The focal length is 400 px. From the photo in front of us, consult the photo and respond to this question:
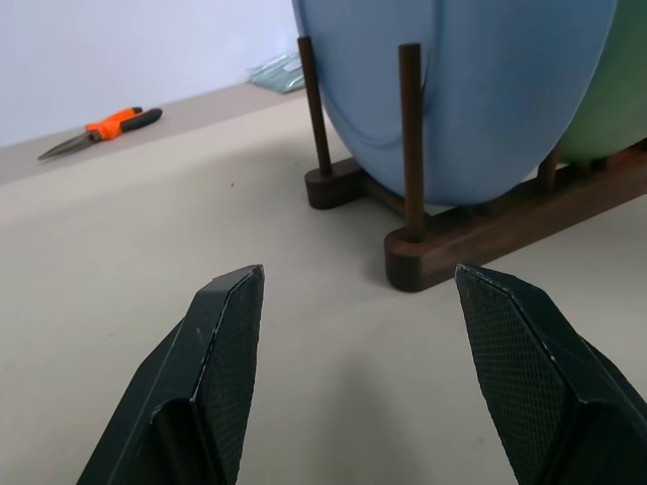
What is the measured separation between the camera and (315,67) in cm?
22.2

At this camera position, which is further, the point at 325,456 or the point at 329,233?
the point at 329,233

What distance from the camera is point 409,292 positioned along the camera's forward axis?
0.572 feet

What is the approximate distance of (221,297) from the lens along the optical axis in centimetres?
7.7

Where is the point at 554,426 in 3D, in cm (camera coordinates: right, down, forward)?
(3.6, 2.9, 6.2)

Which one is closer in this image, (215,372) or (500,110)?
(215,372)

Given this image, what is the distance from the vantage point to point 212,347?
0.07 metres

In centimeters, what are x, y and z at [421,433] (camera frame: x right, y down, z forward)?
(2.8, 5.5, 11.4)

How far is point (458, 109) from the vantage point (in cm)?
13.4

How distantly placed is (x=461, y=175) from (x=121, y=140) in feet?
1.46

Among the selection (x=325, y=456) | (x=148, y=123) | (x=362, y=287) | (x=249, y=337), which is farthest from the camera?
(x=148, y=123)

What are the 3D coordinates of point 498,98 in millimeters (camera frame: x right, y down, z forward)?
(56, -47, 126)

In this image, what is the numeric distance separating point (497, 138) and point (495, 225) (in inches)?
2.06

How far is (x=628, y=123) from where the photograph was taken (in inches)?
6.61

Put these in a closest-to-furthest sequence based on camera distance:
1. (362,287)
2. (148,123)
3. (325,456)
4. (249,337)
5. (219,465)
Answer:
(219,465), (249,337), (325,456), (362,287), (148,123)

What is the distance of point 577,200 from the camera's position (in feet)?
0.63

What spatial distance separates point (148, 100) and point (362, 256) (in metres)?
0.53

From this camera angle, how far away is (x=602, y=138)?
176mm

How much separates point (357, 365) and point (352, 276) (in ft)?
0.18

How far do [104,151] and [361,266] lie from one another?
383 millimetres

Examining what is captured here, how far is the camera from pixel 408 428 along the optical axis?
0.12 metres

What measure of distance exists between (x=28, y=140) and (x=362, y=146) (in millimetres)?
555

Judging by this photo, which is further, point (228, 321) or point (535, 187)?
point (535, 187)
